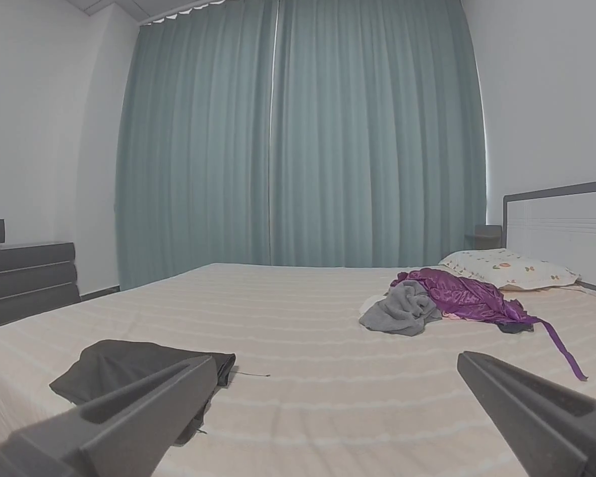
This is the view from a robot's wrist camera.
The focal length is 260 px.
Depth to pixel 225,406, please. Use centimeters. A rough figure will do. 38 cm
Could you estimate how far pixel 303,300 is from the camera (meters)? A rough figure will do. 0.95 m
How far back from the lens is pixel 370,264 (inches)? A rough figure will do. 74 in
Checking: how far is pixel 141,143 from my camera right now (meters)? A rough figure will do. 2.24 m
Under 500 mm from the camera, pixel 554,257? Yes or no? no
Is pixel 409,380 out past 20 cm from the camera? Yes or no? yes
